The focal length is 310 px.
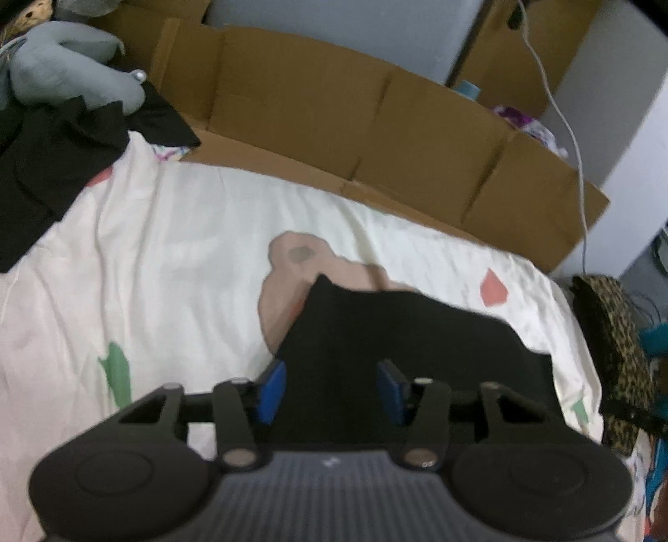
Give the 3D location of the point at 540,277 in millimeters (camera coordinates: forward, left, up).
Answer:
(453, -363, 21)

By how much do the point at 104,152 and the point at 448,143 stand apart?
48.8 centimetres

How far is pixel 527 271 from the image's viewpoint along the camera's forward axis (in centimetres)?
46.5

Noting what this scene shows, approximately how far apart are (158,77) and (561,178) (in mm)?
791

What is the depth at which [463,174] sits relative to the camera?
18.37 inches

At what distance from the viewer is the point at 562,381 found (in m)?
0.33

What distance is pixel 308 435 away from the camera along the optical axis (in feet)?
0.68

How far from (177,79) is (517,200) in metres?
0.69

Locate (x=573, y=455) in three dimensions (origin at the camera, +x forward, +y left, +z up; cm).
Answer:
(4.6, -5.4, -3.7)

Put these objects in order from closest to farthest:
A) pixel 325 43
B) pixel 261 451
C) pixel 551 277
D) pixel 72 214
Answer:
pixel 261 451 → pixel 72 214 → pixel 325 43 → pixel 551 277

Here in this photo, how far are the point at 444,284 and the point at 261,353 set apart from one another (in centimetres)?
25.3

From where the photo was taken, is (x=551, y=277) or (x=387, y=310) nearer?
(x=387, y=310)

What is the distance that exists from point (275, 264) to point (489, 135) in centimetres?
38.7

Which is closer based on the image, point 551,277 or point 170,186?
point 170,186

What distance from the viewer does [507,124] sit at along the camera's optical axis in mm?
380

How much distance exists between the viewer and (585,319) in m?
0.42

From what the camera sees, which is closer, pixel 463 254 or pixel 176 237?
pixel 176 237

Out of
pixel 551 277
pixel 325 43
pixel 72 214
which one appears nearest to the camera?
pixel 72 214

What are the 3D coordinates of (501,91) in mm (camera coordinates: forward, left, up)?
(547, -405, 471)

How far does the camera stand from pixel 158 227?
0.28 m

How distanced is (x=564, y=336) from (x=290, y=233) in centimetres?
45.5

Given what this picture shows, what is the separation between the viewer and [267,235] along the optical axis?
34.4 centimetres

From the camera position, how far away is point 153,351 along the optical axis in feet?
0.73
